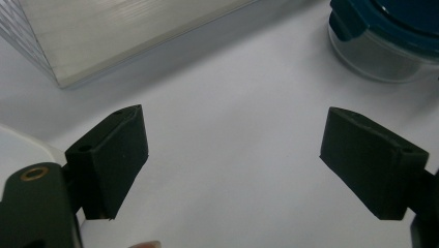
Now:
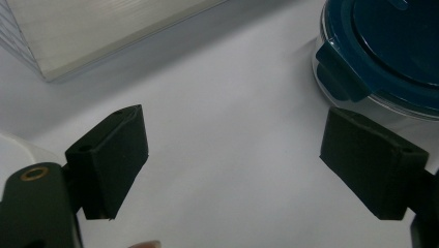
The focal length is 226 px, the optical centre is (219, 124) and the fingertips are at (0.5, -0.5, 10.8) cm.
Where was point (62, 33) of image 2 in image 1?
[76, 43]
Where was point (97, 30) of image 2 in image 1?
[109, 40]
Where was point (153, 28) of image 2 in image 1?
[163, 37]
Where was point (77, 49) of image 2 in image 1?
[90, 57]
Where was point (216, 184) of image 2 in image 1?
[219, 186]
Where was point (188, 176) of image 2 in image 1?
[191, 178]
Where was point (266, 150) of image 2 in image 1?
[270, 151]
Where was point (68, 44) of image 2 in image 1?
[82, 53]
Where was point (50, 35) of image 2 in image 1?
[65, 44]
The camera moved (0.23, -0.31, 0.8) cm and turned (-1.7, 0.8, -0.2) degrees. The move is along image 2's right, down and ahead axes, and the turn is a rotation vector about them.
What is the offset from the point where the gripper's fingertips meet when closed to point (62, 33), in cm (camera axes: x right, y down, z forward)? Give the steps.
Match in image 1: (76, 43)
Lens distortion: small
With the camera's turn undone = (76, 43) rotated by (1.7, -0.8, 0.2) degrees = (70, 34)
Disparity in x = 70 - 62 = 8 px, too small to triangulate
Depth by eye: about 22.0 cm
Right of the camera: about -15.5 cm
Down from the camera: about -9.0 cm
Offset = (right, down, depth) - fingertips = (-15.5, -9.0, 22.0) - (0.5, -0.5, 10.8) = (-16.0, -8.5, 11.2) cm
Would closing now pinch that exact spot? no
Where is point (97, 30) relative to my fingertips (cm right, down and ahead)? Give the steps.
Match in image 1: (109, 40)
Lens distortion: small
With the camera's turn undone = (109, 40) rotated by (1.7, -0.8, 0.2) degrees = (104, 31)
Disparity in x = 104 - 97 = 7 px, too small to triangulate
Depth by eye: about 22.4 cm
Right of the camera = (x - centre x) * depth / focal length = (97 - 219) * 22.4 / 226 = -12.1 cm
Down from the camera = (y - centre y) * depth / focal length = (30 - 124) * 22.4 / 226 = -9.3 cm
Offset = (right, down, depth) - fingertips = (-12.1, -9.3, 22.4) - (0.5, -0.5, 10.8) = (-12.6, -8.8, 11.6) cm
Would closing now pinch that exact spot? no
